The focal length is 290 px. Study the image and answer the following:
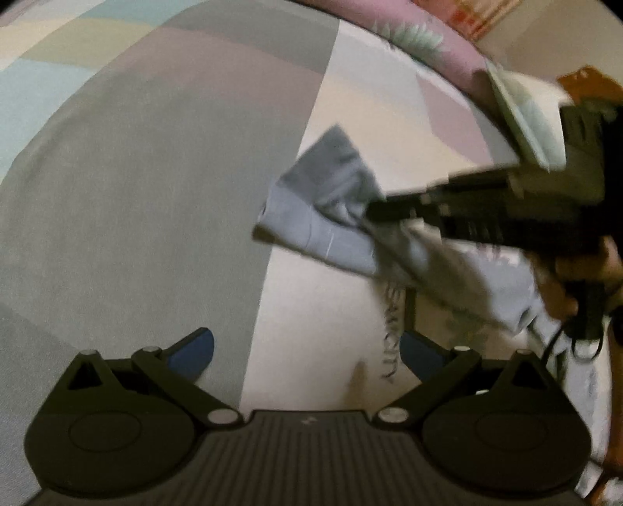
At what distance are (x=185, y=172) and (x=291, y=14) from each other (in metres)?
0.42

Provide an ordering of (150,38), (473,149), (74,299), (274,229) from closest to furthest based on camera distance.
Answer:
(74,299)
(274,229)
(150,38)
(473,149)

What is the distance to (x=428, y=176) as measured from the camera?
317 mm

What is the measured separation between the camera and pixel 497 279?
0.29m

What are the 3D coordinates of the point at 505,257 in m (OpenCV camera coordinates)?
(0.265, -0.007, 0.327)

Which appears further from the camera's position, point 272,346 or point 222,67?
point 222,67

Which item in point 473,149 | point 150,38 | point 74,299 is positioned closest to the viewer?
point 74,299

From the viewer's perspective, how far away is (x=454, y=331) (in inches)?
9.47

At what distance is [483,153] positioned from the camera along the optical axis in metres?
0.44

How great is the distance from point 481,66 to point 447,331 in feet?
2.21

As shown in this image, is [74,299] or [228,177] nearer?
[74,299]

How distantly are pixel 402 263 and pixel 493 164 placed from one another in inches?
15.20

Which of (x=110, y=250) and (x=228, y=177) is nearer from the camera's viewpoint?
(x=110, y=250)

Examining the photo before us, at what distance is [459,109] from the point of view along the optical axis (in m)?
0.48

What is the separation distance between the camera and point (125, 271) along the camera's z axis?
15.2cm

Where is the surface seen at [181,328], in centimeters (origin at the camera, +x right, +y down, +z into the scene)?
(-7.4, 3.8, 15.5)

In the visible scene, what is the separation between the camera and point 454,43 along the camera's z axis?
480 millimetres

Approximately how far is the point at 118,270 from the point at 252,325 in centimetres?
9.1

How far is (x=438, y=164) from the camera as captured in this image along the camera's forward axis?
33.8 centimetres

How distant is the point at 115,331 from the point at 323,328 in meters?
0.13

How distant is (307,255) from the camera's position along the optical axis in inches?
8.17

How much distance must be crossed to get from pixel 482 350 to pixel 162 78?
1.381ft

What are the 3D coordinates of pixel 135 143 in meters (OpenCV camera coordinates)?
(-0.134, -0.092, 0.182)
